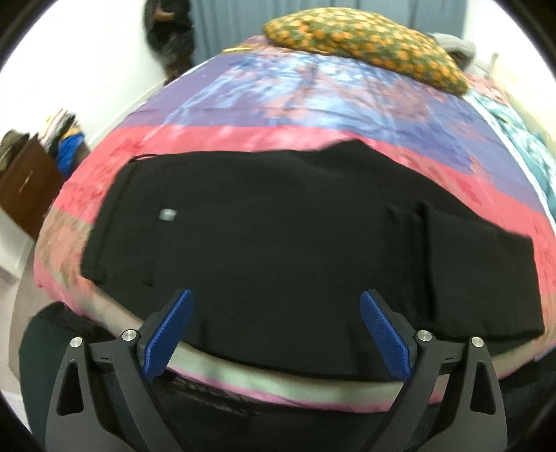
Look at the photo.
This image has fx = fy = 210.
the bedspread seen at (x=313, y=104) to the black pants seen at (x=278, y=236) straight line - 0.30 meters.
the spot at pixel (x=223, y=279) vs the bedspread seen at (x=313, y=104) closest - The spot at pixel (x=223, y=279).
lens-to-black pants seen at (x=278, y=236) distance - 0.16 meters.
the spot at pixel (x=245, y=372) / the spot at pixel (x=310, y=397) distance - 0.05 meters.
